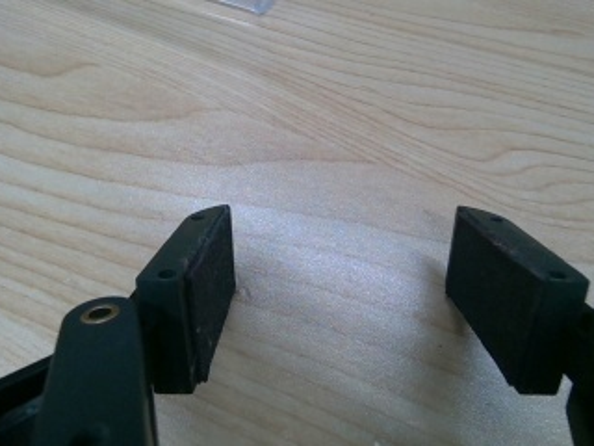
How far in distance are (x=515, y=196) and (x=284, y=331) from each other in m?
0.08

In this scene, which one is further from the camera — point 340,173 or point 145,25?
point 145,25

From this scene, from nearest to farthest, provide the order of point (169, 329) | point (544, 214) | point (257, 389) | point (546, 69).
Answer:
point (169, 329) < point (257, 389) < point (544, 214) < point (546, 69)

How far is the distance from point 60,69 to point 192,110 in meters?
0.06

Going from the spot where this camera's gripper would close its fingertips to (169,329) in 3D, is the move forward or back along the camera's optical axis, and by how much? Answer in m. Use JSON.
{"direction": "back", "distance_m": 0.045}

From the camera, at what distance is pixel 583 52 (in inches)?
6.05

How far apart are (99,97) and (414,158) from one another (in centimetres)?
11.3

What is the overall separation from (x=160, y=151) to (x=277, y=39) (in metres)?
0.07

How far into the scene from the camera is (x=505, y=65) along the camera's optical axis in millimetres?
151

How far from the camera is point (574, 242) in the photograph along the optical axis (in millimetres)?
117

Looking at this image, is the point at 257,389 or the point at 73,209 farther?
the point at 73,209

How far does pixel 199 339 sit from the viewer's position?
0.07m

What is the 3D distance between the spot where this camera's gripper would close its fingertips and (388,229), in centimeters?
1.8

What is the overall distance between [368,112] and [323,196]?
38 mm

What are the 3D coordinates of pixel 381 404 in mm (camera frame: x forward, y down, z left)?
(98, 44, -21)

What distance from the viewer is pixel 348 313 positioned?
0.356 ft

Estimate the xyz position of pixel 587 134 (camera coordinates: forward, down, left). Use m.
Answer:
(0.135, -0.030, -0.100)

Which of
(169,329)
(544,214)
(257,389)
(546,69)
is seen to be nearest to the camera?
(169,329)

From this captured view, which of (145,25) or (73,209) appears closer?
(73,209)

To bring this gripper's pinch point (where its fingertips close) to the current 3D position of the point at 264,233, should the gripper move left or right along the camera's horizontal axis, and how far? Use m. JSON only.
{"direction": "left", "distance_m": 0.022}

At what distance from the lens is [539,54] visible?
0.15 meters

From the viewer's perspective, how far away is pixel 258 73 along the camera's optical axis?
0.493ft

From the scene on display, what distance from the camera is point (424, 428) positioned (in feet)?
0.31

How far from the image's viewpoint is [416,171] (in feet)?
0.42

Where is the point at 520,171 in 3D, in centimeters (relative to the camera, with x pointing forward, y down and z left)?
(12.9, -1.7, -7.3)

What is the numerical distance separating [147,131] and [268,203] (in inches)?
2.00

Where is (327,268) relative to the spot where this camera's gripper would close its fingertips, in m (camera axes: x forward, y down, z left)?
(0.002, 0.006, 0.004)
